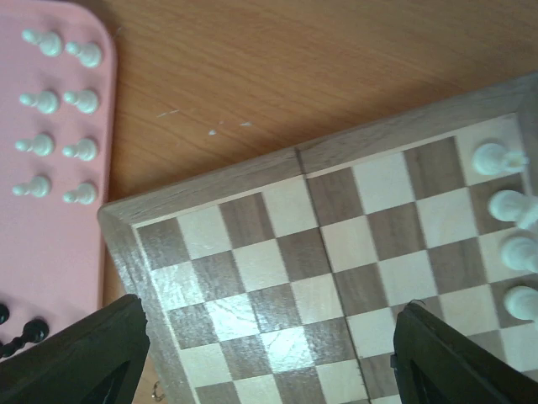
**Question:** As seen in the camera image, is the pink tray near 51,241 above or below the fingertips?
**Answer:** Above.

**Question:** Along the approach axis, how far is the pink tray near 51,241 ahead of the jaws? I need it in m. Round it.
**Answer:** 0.14 metres.

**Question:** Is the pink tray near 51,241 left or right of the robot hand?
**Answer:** Left.

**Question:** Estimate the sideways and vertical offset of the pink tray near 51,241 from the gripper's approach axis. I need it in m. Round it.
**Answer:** Left 0.17 metres, down 0.07 metres.

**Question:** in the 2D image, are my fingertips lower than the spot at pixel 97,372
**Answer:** No.

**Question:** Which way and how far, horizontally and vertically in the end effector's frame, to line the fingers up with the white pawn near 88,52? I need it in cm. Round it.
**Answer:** Left 13 centimetres, up 7 centimetres.

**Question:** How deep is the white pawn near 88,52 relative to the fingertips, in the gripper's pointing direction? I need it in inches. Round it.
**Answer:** 7 inches.

